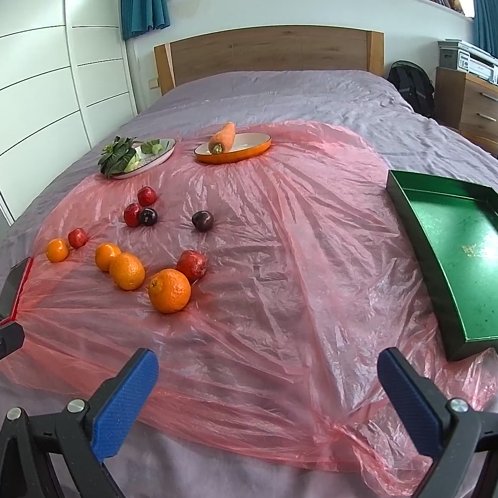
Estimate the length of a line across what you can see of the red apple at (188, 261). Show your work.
Real span ≈ 3.4 cm
Edge pixels: (181, 253), (203, 276)
Span in pixels = √((203 − 181)² + (276 − 253)²) = 32 px
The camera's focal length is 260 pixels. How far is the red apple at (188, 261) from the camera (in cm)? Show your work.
Distance = focal length × real span ÷ span in pixels = 260 × 3.4 ÷ 32 = 27.6 cm
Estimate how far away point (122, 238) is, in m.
0.33
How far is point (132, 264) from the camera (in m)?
0.26
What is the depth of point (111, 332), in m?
0.22
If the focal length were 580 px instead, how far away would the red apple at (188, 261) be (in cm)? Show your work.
Distance = focal length × real span ÷ span in pixels = 580 × 3.4 ÷ 32 = 61.6 cm
